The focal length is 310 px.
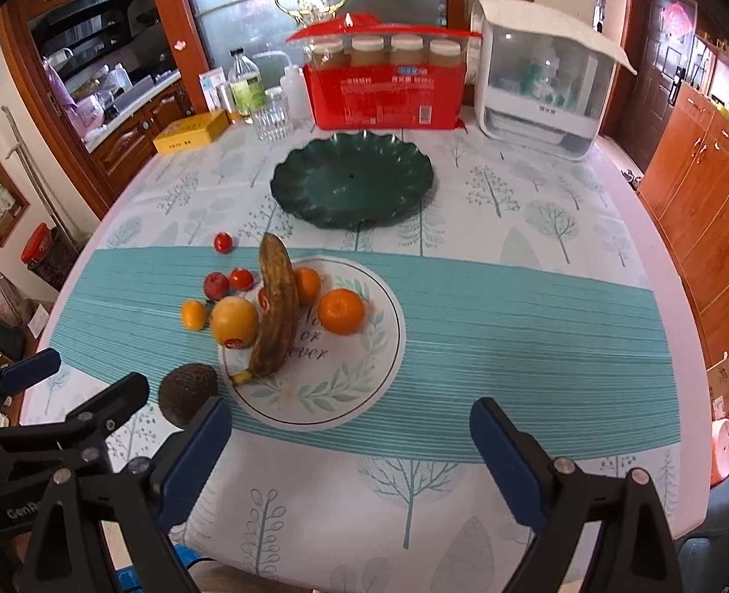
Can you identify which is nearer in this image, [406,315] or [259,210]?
[406,315]

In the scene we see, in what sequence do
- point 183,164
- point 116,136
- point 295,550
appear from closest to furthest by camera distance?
point 295,550 → point 183,164 → point 116,136

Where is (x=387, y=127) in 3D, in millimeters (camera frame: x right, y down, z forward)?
(48, -332, 544)

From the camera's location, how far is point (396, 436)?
260 mm

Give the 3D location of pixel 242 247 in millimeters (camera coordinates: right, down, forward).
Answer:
(-165, -68, 395)

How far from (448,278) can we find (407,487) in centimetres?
22.8

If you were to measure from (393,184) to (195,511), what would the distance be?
0.483 m

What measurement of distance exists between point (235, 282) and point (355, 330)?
15.3 centimetres

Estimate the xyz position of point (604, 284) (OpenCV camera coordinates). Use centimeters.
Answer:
(33.3, -2.1, 33.4)

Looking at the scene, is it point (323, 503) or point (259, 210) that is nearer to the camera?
point (323, 503)

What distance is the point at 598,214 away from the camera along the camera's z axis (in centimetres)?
40.7

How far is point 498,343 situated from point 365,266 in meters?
0.175

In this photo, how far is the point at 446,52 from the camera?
39.4 cm

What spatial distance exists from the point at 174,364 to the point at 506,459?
35.1 cm

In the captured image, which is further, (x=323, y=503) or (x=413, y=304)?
(x=413, y=304)

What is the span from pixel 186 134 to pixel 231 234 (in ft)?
1.307

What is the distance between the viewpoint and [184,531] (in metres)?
0.204

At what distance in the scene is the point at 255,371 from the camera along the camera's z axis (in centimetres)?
28.1

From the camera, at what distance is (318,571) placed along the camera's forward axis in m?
0.191

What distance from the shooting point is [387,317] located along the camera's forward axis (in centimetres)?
32.7

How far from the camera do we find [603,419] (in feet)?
0.800

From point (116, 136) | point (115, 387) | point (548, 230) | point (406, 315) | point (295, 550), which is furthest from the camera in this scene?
point (116, 136)

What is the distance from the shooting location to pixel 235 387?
0.291 metres
